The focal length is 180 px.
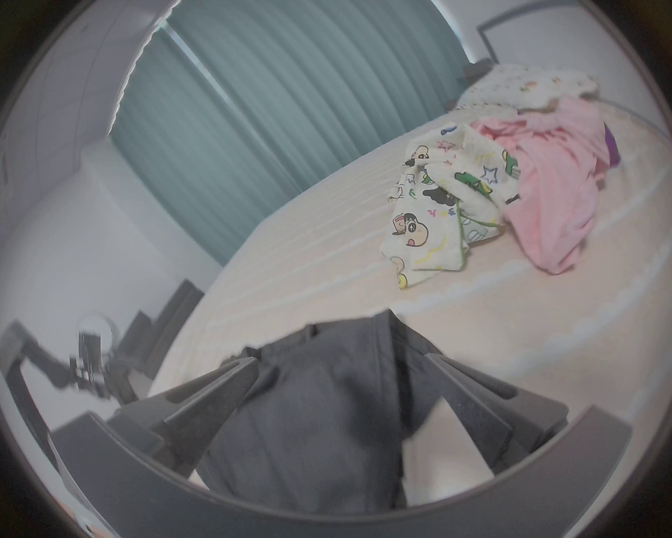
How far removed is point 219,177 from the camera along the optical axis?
1467 mm

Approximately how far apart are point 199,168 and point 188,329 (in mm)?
1662

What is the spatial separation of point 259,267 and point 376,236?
39.9cm

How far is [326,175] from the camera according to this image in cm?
141.3

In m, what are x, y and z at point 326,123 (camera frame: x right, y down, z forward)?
(-0.069, -1.089, 1.133)

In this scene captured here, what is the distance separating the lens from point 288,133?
1195 mm

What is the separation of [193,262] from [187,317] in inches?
27.18

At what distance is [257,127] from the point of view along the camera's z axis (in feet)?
3.816

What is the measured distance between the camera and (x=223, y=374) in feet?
0.213

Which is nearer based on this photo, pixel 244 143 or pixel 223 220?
pixel 244 143

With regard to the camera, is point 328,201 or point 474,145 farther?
point 328,201

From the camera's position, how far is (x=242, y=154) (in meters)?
1.320

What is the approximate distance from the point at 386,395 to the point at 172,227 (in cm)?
276.1

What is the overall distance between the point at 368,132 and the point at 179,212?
2272mm

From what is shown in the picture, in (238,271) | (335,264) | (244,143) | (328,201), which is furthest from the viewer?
(244,143)

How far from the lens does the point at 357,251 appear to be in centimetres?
28.9

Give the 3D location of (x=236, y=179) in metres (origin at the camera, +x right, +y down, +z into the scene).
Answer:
(-0.934, -0.852, 1.479)

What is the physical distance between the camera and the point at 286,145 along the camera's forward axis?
126.5cm

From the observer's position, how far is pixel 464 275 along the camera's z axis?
0.499 ft

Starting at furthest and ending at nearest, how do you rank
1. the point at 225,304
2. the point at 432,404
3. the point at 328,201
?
the point at 328,201 > the point at 225,304 > the point at 432,404

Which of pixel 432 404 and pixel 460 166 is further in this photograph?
pixel 460 166

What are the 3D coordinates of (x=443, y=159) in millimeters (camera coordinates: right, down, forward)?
(142, -144, 193)

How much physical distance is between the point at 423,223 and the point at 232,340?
0.387 metres
